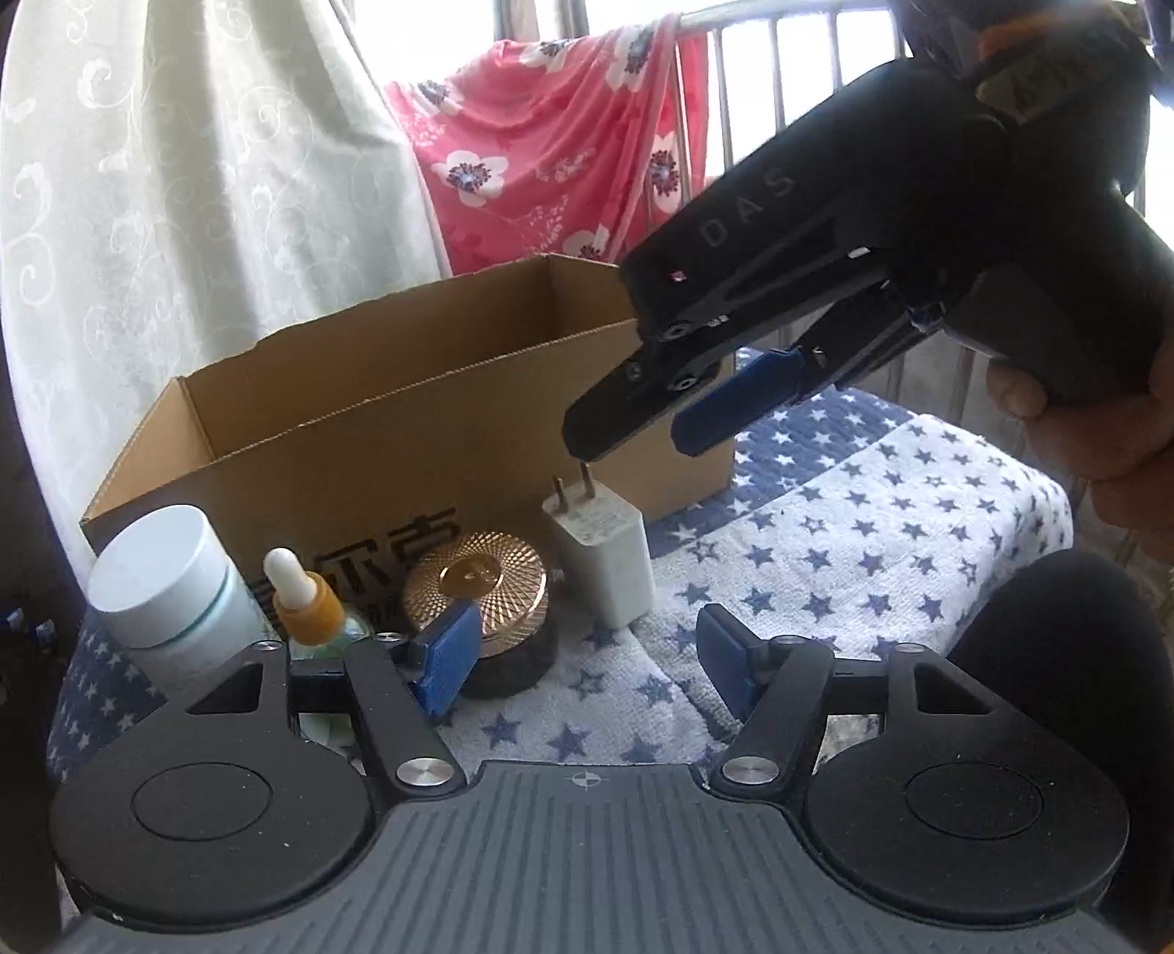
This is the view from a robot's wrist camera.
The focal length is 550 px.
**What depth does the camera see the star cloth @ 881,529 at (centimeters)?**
That's 24.6 cm.

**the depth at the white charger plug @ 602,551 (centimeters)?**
20.6 cm from the camera.

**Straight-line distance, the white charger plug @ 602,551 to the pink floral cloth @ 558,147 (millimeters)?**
Best guess: 1263 mm.

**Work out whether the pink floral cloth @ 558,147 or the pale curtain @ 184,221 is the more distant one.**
I think the pink floral cloth.

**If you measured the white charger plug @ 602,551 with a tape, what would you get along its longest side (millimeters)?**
Roughly 64 mm.

